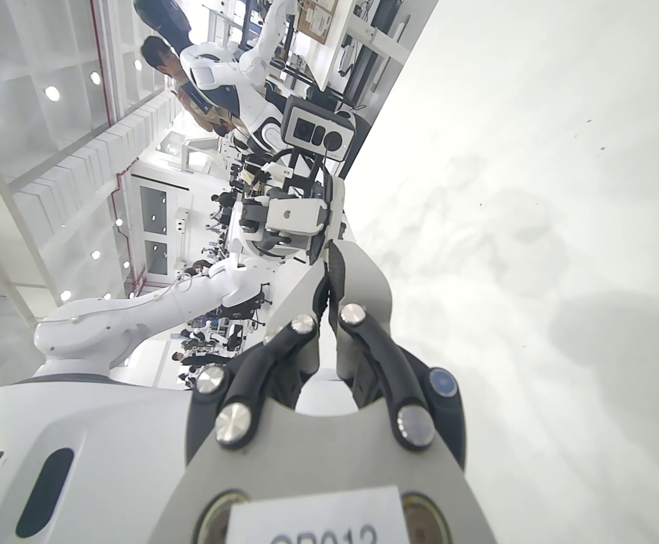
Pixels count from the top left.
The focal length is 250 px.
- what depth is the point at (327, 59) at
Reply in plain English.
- 1145 millimetres from the camera.
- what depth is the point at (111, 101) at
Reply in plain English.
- 4386 millimetres from the camera.
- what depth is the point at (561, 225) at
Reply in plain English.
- 186 millimetres from the camera.
